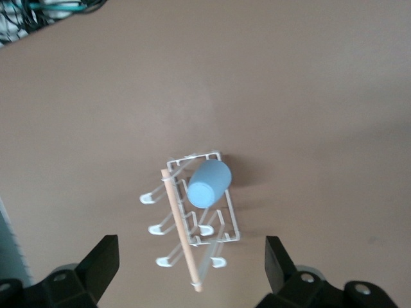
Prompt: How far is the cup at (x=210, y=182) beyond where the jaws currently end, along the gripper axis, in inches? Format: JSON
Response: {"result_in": 11.3}

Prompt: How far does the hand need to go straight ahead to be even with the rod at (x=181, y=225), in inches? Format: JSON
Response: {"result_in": 11.3}

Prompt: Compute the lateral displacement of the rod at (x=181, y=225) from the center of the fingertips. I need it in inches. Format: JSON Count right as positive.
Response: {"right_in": -1.5}

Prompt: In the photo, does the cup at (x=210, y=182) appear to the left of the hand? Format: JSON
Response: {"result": false}

